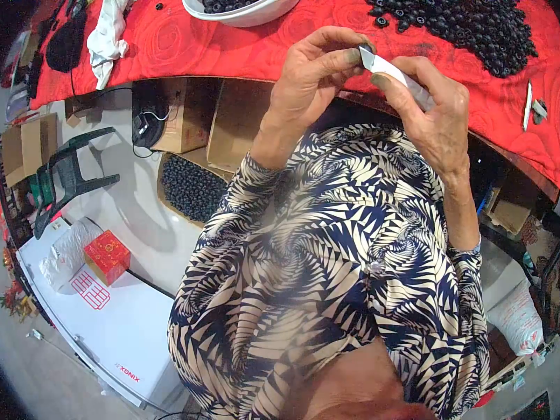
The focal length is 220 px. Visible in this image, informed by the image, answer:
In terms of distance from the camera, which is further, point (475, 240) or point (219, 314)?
point (475, 240)

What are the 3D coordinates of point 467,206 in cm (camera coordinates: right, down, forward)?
(22.5, -0.6, 18.8)

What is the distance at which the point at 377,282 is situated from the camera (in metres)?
0.173

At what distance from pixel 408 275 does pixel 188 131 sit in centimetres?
72.3

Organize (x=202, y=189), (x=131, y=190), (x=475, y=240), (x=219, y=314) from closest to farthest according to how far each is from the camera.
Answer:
(x=219, y=314)
(x=475, y=240)
(x=202, y=189)
(x=131, y=190)

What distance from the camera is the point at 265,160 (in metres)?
0.274

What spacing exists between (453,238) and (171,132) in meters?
0.793

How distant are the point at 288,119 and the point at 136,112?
71.8 centimetres

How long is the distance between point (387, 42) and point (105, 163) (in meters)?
1.468

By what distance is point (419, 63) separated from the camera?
4.57 inches

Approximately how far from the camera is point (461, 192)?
0.166 meters

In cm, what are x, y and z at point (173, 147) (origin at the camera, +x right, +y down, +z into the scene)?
(-35.9, -21.2, 64.0)

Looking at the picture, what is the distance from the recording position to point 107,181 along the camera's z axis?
1052mm

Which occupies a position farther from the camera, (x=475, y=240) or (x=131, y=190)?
(x=131, y=190)

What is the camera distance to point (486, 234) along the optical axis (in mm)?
699

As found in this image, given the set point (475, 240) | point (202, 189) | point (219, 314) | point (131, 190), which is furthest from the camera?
point (131, 190)

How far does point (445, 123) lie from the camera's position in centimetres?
12.3

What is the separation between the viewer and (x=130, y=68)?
276mm

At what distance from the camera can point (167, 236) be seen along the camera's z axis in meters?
1.099

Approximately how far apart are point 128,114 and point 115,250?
916 millimetres

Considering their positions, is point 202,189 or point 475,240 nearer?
point 475,240

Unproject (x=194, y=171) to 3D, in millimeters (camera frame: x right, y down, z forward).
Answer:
(-295, -134, 695)

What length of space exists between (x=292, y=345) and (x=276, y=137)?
21.0 cm
